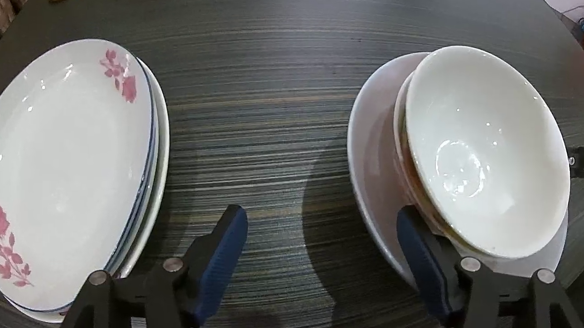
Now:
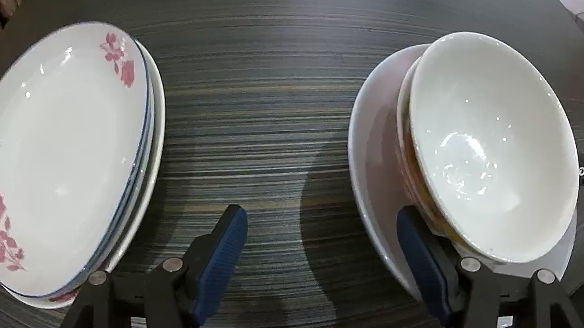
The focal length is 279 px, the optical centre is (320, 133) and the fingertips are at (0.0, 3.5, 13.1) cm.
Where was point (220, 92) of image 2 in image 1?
[218, 106]
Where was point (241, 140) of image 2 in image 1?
[241, 151]
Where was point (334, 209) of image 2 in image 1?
[335, 214]
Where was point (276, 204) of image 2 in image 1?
[278, 212]
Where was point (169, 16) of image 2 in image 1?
[164, 32]
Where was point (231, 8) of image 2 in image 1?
[225, 23]
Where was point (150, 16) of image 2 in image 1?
[146, 31]
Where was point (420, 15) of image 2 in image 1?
[409, 23]
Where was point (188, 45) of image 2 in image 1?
[184, 61]
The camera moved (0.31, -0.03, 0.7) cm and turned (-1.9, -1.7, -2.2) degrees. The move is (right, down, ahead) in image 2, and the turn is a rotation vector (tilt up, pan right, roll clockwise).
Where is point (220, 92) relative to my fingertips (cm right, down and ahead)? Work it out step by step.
Same point in image 1: (218, 106)
Lens distortion: small
With the camera's turn undone = (218, 106) rotated by (1.9, 1.7, 2.2) degrees = (228, 93)
Parallax in x = 228 - 220 = 8 px, too small to triangulate
Depth ≈ 17.2 cm
Right of the camera ≈ -6.5 cm
Down from the camera ≈ -2.6 cm
Offset = (right, down, depth) - fingertips = (-6.5, -2.6, 17.2) - (0.0, 3.5, 13.1) = (-6.5, -6.1, 4.1) cm
Between the fingers? no
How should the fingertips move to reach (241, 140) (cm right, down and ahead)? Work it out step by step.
Same point in image 1: (241, 151)
Lens distortion: small
With the camera's turn undone = (241, 151) rotated by (1.9, 1.7, 2.2) degrees = (250, 139)
Parallax in x = 250 - 241 = 9 px, too small to triangulate
Depth ≈ 15.9 cm
Right of the camera ≈ -4.7 cm
Down from the camera ≈ 0.4 cm
Offset = (right, down, depth) - fingertips = (-4.7, 0.4, 15.9) - (0.0, 3.5, 13.1) = (-4.7, -3.1, 2.8) cm
Between the fingers? no
